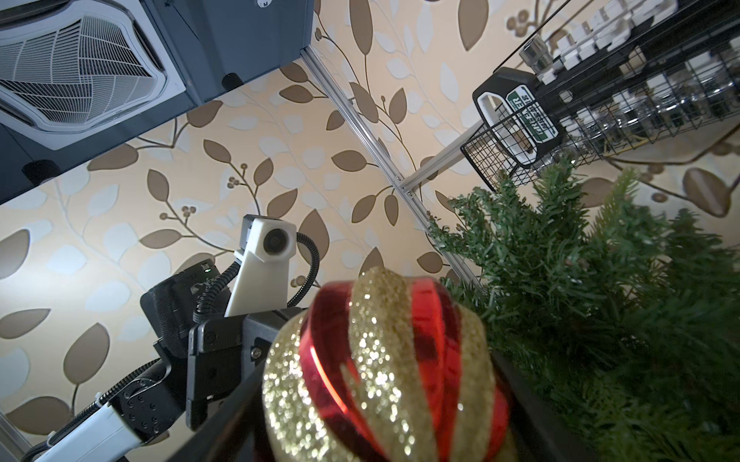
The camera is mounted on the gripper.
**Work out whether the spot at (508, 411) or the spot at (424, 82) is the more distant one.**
spot at (424, 82)

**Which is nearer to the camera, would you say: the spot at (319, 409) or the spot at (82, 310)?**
spot at (319, 409)

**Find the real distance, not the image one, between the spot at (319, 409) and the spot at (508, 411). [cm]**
4.9

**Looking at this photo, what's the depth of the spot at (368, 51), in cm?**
66.8

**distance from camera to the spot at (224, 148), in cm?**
74.9

